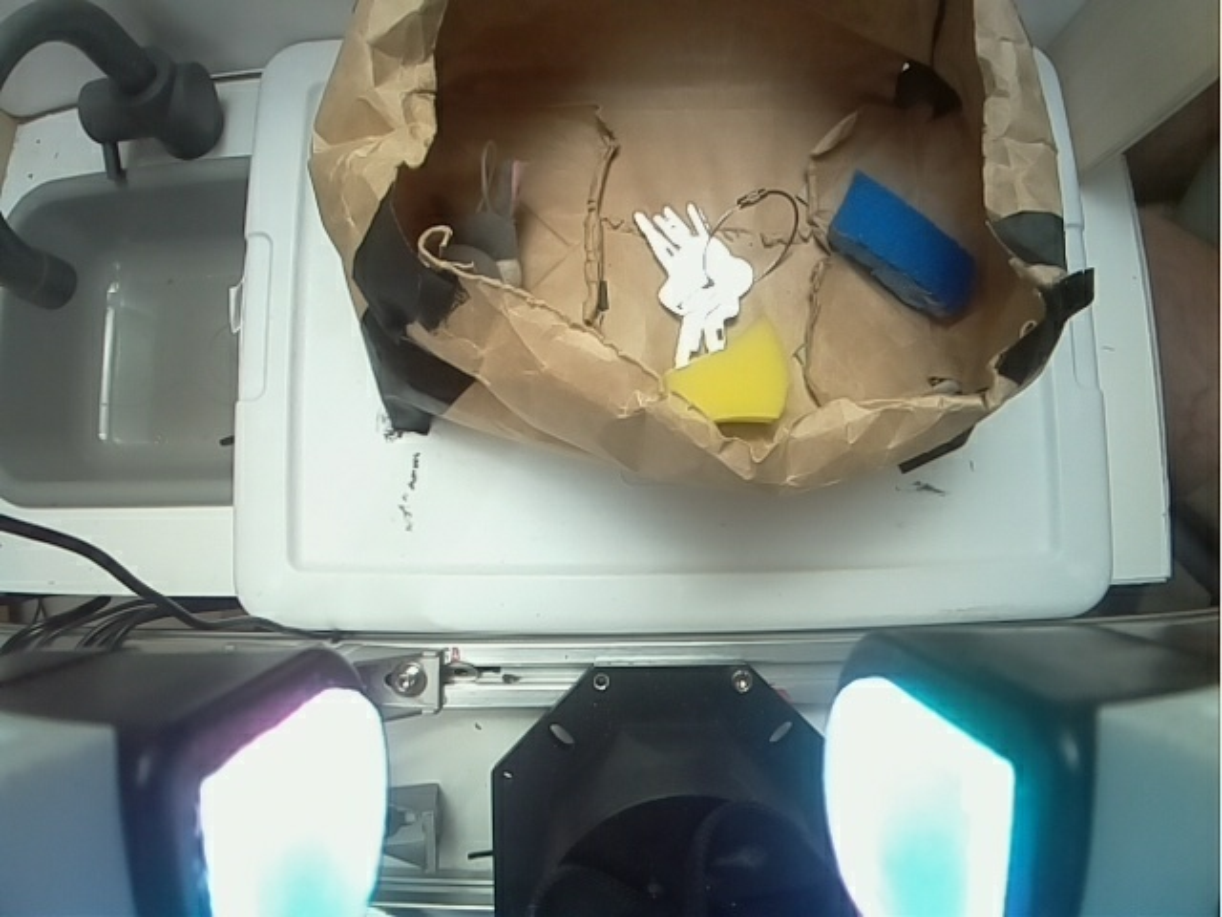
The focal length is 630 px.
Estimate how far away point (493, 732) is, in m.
0.28
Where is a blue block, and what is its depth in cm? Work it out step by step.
Position in the image: (909, 256)
Edges: (842, 204), (968, 301)
Span in the image = √((968 − 842)² + (301 − 204)²) = 159 px
Real span ≈ 6.9 cm
Depth = focal length × real span / span in the image = 630 × 6.9 / 159 = 27.3 cm
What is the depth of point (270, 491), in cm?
28.6
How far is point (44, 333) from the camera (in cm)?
31.4
